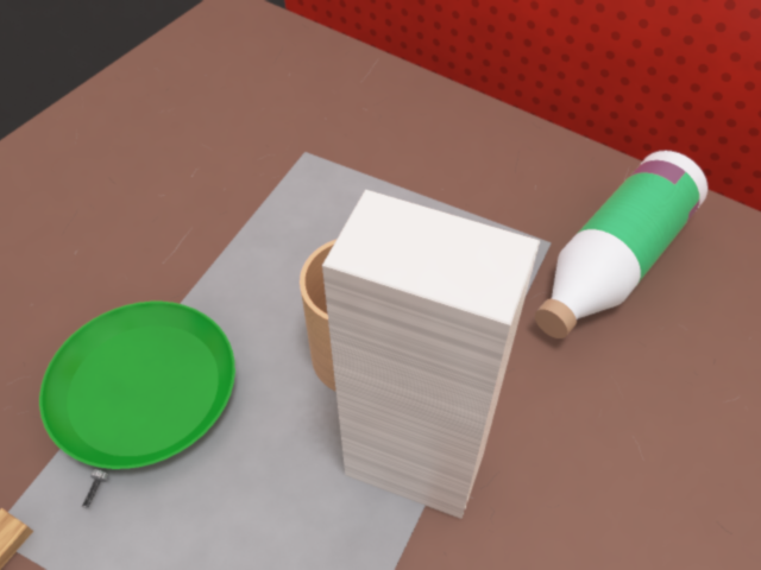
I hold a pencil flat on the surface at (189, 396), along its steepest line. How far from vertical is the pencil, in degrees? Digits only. 90
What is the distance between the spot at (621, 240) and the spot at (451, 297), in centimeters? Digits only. 31.0
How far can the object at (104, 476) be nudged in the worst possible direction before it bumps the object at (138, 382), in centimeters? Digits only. 0.3
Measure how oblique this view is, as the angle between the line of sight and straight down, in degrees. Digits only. 36
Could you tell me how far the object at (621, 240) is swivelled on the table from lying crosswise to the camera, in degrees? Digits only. 49
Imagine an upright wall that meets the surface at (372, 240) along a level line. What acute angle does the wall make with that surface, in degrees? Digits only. 90
